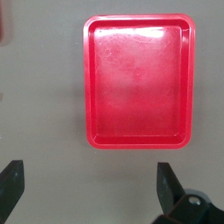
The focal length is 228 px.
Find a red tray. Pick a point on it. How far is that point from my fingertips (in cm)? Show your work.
Where the fingertips would meet: pixel (92, 166), depth ~ 16.4 cm
Red tray: pixel (138, 80), depth ~ 57.7 cm
Ahead = object depth - fingertip depth = 57.7 - 16.4 = 41.3 cm
Right of the fingertips ~ 9.0 cm
Down from the fingertips ~ -7.0 cm
Distance = sqrt(ahead**2 + right**2 + down**2) = sqrt(41.3**2 + 9.0**2 + (-7.0)**2) = 42.8 cm
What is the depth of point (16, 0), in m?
0.561
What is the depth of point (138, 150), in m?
0.607
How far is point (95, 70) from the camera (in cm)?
57.8
